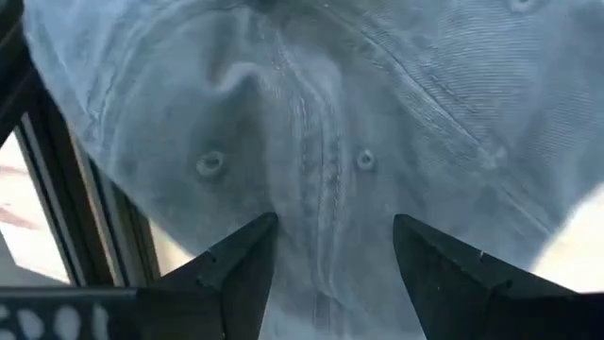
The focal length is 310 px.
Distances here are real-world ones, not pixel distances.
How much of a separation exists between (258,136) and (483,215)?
0.317 ft

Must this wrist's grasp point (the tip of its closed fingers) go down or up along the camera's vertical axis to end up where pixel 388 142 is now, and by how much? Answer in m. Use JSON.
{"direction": "up", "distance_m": 0.031}

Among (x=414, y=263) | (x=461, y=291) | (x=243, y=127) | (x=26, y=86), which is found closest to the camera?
(x=461, y=291)

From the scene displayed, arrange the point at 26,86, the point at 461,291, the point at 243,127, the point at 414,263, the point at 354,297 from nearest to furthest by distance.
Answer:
the point at 461,291 < the point at 414,263 < the point at 243,127 < the point at 354,297 < the point at 26,86

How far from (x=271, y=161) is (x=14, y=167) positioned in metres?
0.246

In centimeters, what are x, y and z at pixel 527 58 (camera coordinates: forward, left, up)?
(10.3, -7.6, 3.9)

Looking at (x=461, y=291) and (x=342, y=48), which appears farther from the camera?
(x=342, y=48)

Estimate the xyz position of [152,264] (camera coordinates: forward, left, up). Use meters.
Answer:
(0.235, 0.118, -0.071)

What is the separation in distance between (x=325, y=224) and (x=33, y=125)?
193 mm

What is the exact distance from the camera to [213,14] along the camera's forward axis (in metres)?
0.101

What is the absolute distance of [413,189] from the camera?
12.0 cm

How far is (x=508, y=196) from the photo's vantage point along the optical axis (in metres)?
0.122

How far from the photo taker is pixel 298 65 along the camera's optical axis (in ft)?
0.351

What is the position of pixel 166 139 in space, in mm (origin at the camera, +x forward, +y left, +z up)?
(109, 50, 12)

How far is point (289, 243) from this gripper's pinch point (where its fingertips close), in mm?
23

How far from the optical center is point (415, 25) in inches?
4.07

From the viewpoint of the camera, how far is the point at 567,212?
0.122m

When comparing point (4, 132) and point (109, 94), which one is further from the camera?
point (4, 132)

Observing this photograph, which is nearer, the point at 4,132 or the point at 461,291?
the point at 461,291

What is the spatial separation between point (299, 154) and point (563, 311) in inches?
3.31

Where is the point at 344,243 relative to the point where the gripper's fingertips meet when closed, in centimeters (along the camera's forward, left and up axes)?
(1.4, -0.6, -0.9)

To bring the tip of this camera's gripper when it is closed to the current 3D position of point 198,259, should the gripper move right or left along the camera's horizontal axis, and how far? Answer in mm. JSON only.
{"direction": "left", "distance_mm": 34}

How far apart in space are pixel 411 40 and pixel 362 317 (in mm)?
114

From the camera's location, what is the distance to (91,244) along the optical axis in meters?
0.234

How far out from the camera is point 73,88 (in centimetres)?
10.4

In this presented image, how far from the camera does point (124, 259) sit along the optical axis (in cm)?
22.9

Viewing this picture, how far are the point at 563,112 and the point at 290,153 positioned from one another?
3.90 inches
